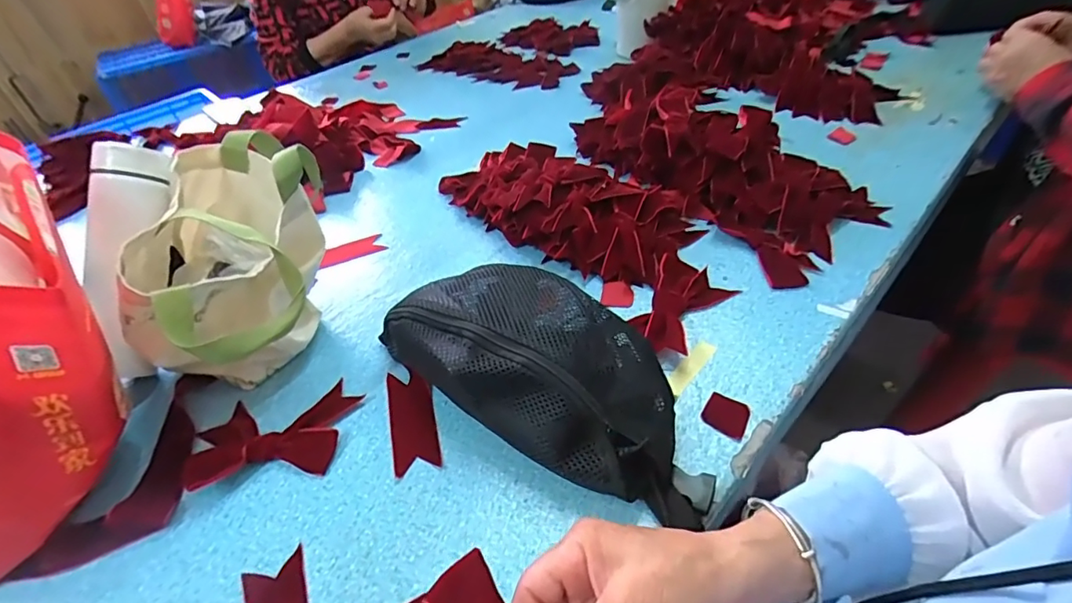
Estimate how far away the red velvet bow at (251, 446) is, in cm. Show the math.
Edges: (197, 435), (363, 396)
True span ≈ 15.0 cm
Apparent span = √((363 - 197)² + (435 - 396)²) = 171 px
Focal length ≈ 520 px
Distance from the camera = focal length · true span / apparent span = 520 · 15.0 / 171 = 45.6 cm
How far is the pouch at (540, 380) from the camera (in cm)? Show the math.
Edges: (393, 306), (701, 529)
True span ≈ 31.6 cm
Apparent span = √((701 - 393)² + (529 - 306)²) = 380 px
Distance from the camera = focal length · true span / apparent span = 520 · 31.6 / 380 = 43.2 cm
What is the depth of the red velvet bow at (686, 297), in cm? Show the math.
Edges: (705, 268), (651, 345)
True span ≈ 9.3 cm
Apparent span = √((705 - 651)² + (345 - 268)²) = 94 px
Distance from the camera = focal length · true span / apparent span = 520 · 9.3 / 94 = 51.4 cm
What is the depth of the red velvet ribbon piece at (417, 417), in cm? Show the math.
Edges: (387, 373), (403, 476)
True span ≈ 9.1 cm
Apparent span = √((403 - 387)² + (476 - 373)²) = 104 px
Distance from the camera = focal length · true span / apparent span = 520 · 9.1 / 104 = 45.5 cm
